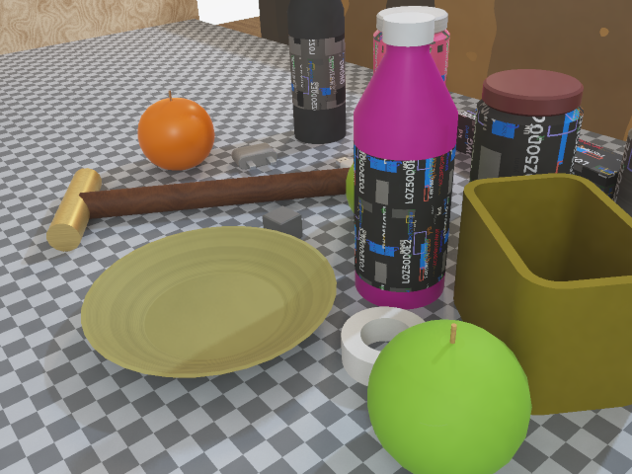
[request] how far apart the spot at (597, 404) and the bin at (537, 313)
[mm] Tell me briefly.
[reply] Around 78 millimeters.
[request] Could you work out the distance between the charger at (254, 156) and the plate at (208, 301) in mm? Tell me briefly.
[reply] Around 237 millimeters.
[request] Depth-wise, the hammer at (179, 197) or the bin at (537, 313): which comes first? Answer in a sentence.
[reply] It looks like the bin is nearer.
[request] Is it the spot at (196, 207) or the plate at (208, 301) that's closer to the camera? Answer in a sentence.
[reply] That would be the plate at (208, 301).
